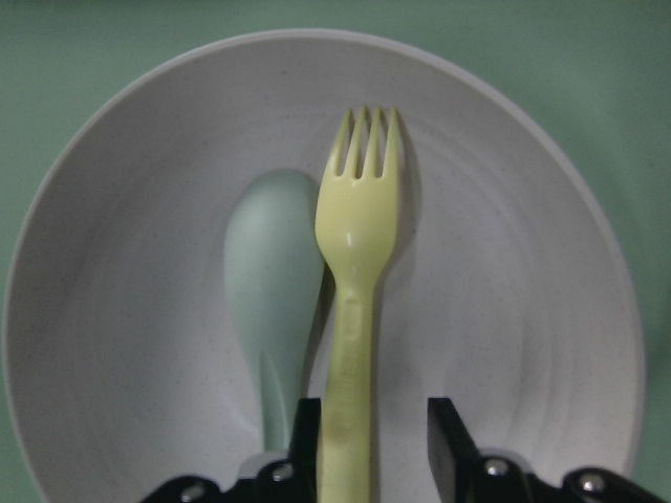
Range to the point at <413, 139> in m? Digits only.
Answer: 0.153
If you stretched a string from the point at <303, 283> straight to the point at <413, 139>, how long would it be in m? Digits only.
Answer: 0.057
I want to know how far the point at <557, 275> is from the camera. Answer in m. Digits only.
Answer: 0.142
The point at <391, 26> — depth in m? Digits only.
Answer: 0.161
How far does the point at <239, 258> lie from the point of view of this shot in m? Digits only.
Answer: 0.154
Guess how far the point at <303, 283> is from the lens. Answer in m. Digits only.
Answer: 0.156
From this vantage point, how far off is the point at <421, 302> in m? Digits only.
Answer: 0.160
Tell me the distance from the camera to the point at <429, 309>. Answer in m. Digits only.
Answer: 0.160
